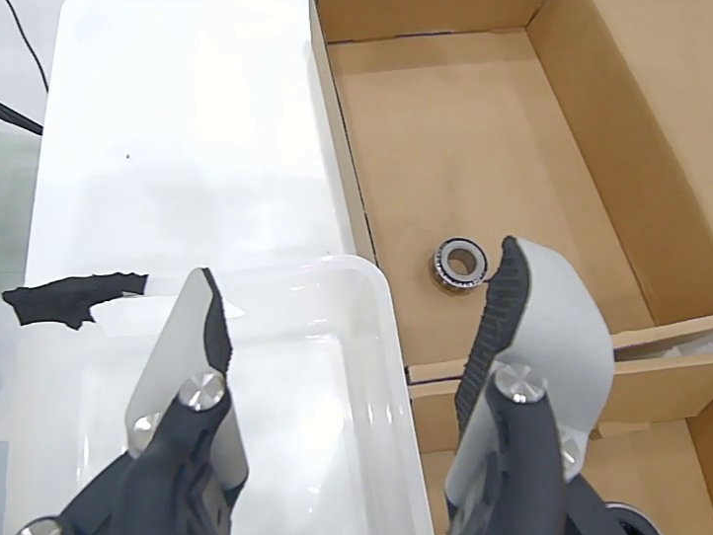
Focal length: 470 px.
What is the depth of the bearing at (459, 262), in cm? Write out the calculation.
True size ≈ 3.9 cm
Edges: (459, 237), (459, 292)
Size in the image = 292 - 237 = 55 px
Distance from the camera = focal length * true size / size in the image = 470 * 3.9 / 55 = 33.3 cm
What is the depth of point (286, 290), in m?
0.24
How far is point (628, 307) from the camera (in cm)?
32.9
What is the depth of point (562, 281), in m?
0.10
